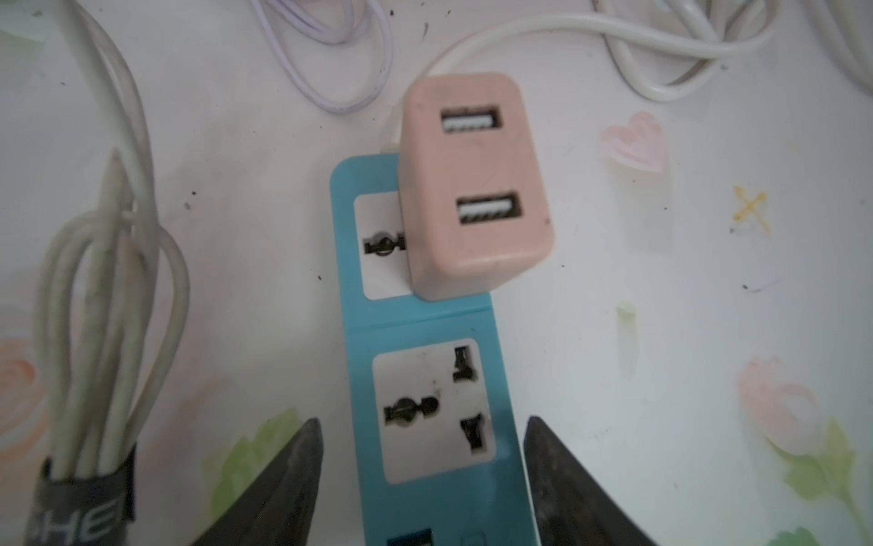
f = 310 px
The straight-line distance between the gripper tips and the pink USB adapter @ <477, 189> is 7 cm.
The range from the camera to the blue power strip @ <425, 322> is 10 cm.
